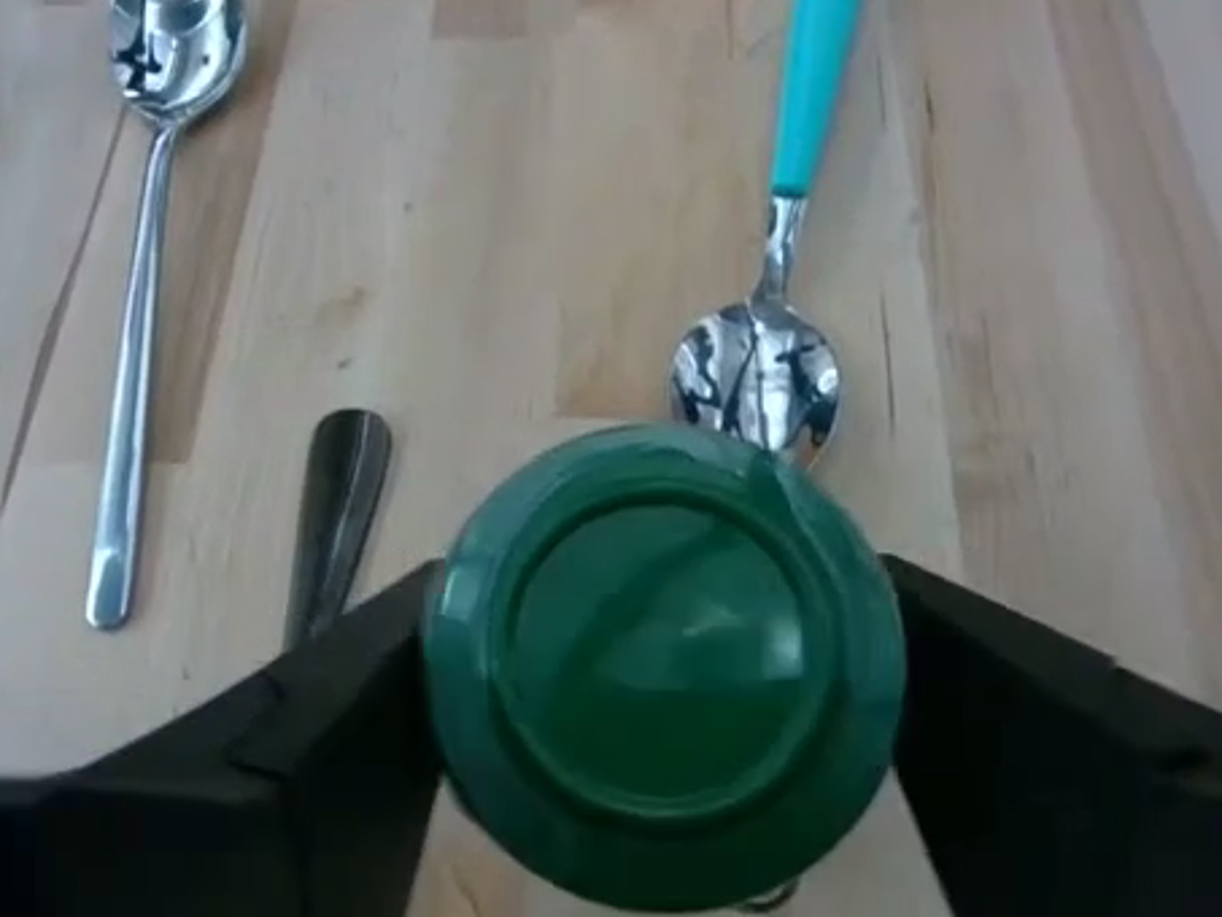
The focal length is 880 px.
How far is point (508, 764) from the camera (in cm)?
7.6
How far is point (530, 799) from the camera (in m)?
0.076
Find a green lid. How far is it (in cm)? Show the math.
Position in the image: (662, 659)
Endpoints: (424, 667), (905, 667)
Size in the image = 905 - 424 = 481 px
Physical size ≈ 4.4 cm
Distance = focal length * physical size / size in the image = 880 * 4.4 / 481 = 8.0 cm
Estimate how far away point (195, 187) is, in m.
0.240
